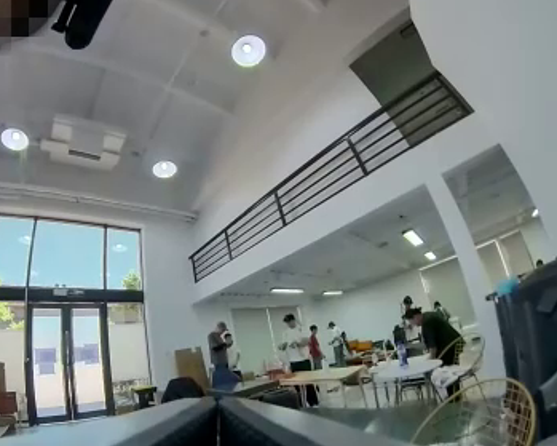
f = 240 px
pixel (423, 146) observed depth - 289.2 cm.
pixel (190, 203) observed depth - 650.0 cm.
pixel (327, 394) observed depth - 404.0 cm.
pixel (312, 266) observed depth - 496.6 cm.
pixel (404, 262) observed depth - 618.9 cm.
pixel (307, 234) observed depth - 378.0 cm.
